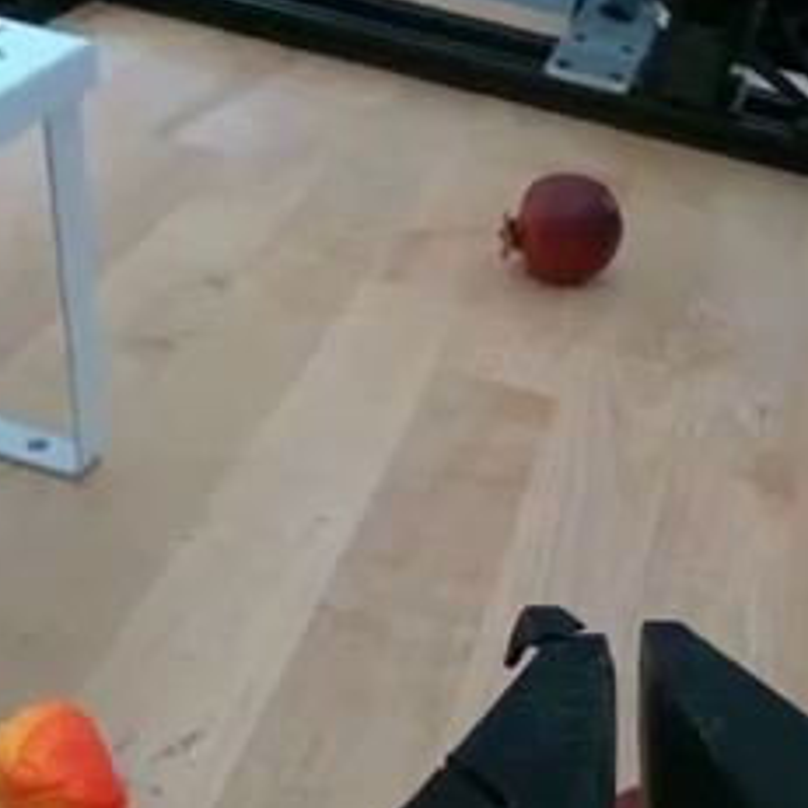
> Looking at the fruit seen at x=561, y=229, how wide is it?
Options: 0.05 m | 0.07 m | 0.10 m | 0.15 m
0.05 m
